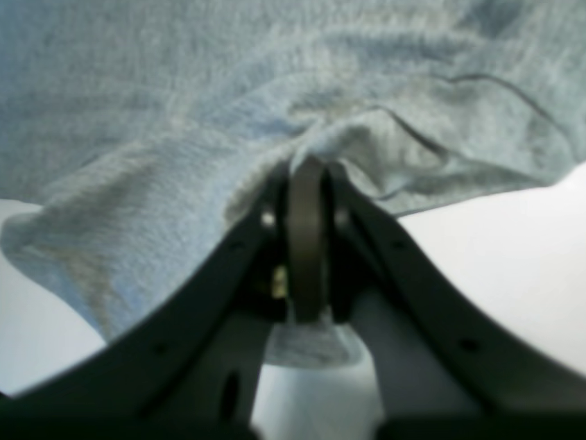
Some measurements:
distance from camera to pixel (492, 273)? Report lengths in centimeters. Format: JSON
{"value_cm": 11.8}
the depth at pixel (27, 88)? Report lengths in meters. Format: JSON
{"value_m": 0.251}
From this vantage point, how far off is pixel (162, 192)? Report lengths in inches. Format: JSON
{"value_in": 6.4}
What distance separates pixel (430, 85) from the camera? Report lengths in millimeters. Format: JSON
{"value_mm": 120}
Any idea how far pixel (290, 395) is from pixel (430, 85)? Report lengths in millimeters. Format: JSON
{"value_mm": 122}
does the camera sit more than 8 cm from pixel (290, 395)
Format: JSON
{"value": true}
